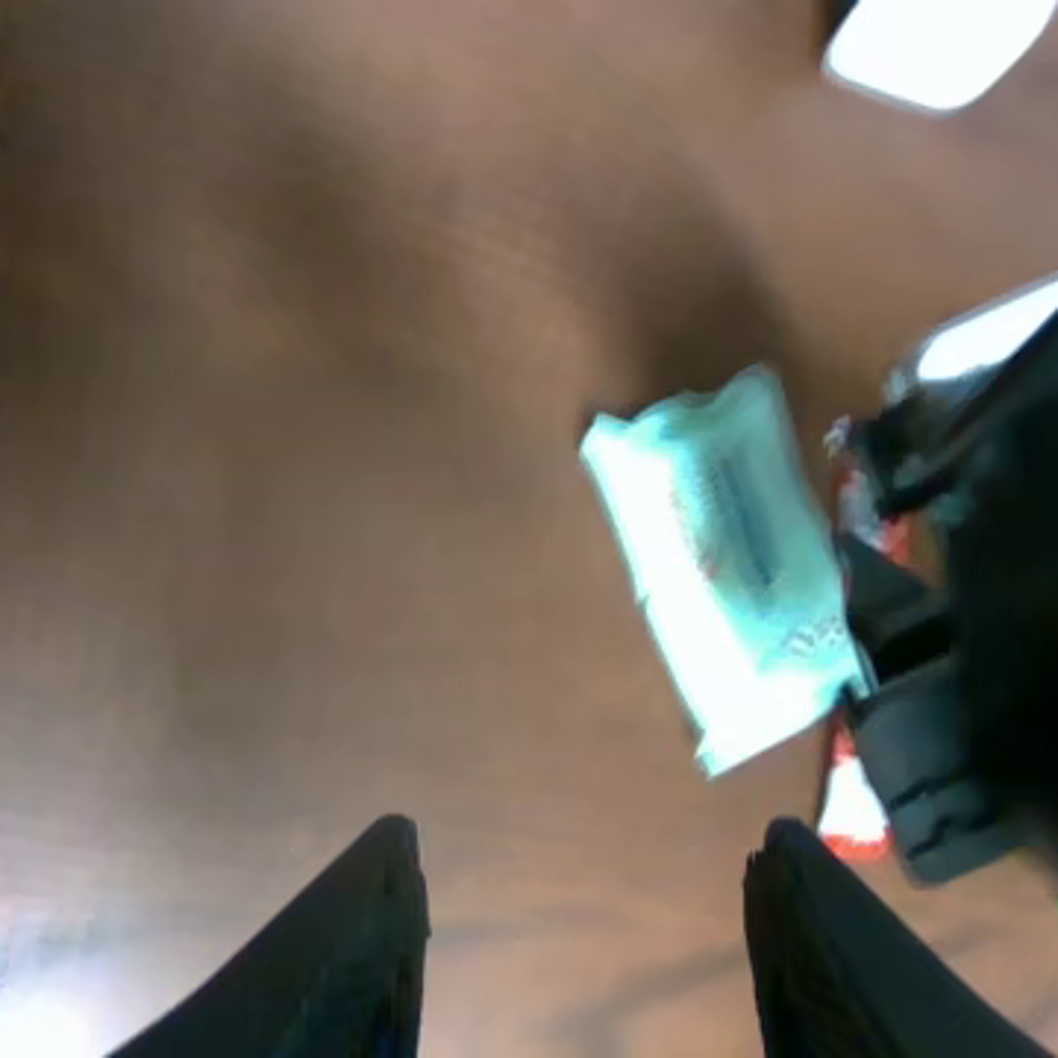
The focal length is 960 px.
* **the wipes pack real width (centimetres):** 8
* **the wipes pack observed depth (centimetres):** 36
